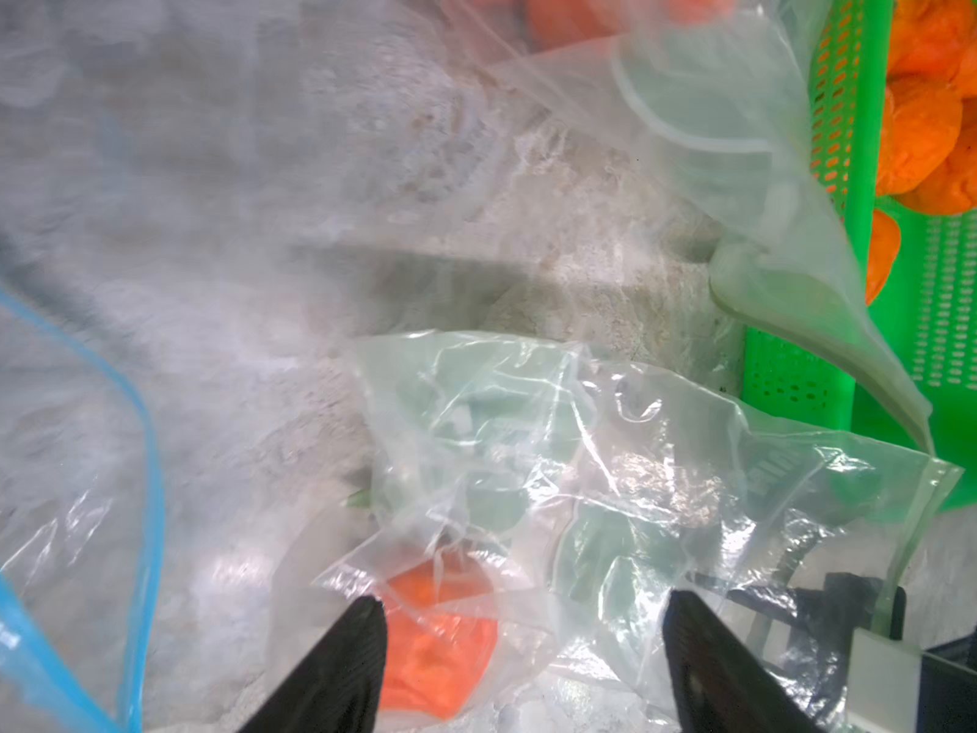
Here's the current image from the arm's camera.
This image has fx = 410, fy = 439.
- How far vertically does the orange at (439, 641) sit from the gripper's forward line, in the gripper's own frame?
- down: 4.5 inches
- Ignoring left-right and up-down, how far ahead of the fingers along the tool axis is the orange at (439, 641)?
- roughly 2.5 inches
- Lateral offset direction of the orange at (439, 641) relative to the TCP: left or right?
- left
